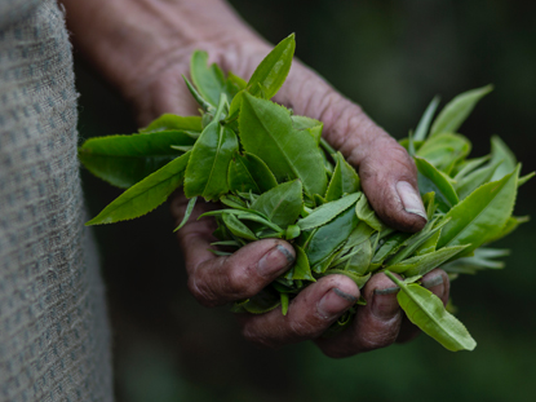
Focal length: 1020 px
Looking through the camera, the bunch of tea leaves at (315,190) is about 423 millimeters away.
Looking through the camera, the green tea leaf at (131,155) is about 432 millimeters away.
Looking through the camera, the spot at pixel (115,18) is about 501 millimeters away.
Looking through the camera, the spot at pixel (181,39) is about 500 millimeters away.
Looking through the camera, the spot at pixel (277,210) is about 405 millimeters away.
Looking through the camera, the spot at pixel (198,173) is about 407 millimeters away.
